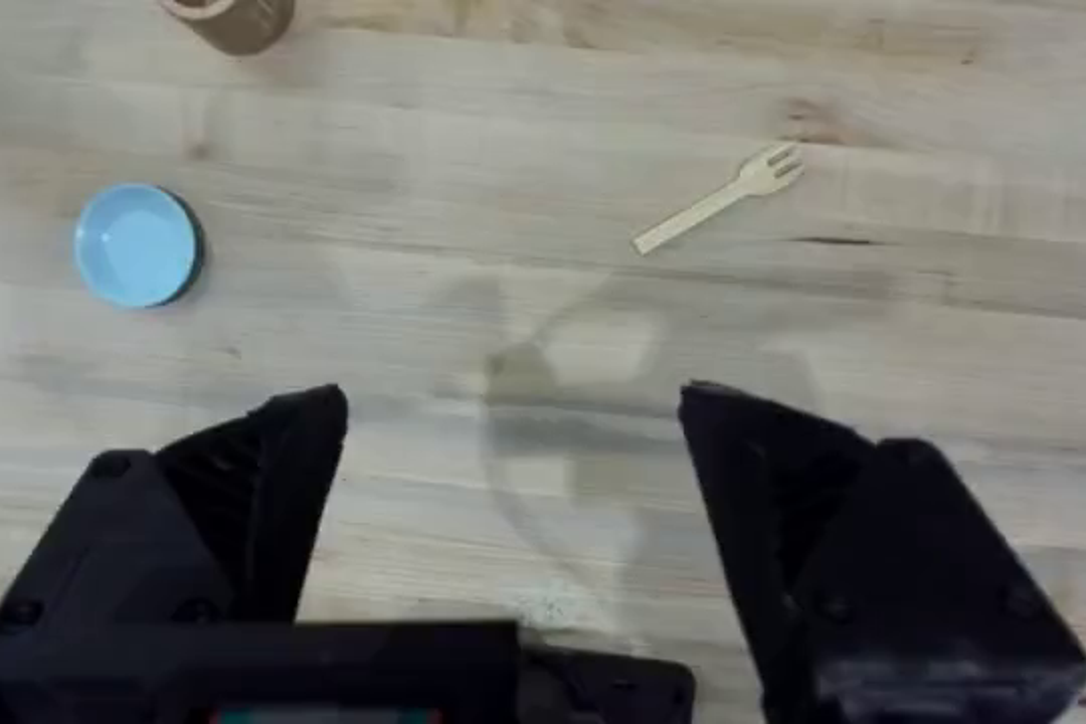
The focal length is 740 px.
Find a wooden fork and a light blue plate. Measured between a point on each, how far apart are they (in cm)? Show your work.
Wooden fork: at (773, 169), depth ≈ 45.3 cm
Light blue plate: at (133, 234), depth ≈ 47.5 cm
Offset in the image plane ≈ 40.7 cm
Depth offset = 47.5 - 45.3 = 2.2 cm
Distance = sqrt(offset in the image plane^2 + depth offset^2) = sqrt(40.7^2 + 2.2^2) = 40.8 cm
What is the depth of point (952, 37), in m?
0.45
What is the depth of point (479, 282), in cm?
46.9
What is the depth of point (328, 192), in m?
0.47
